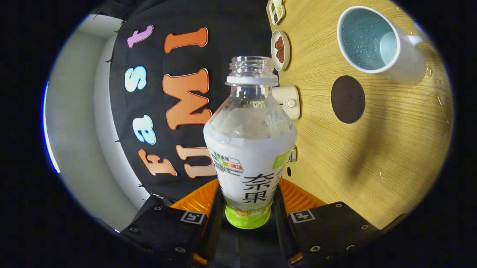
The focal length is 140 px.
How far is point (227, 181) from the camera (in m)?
0.089
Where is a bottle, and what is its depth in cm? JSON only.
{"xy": [249, 139], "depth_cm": 7.2}
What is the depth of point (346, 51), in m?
0.095
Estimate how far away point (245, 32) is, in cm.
61.7
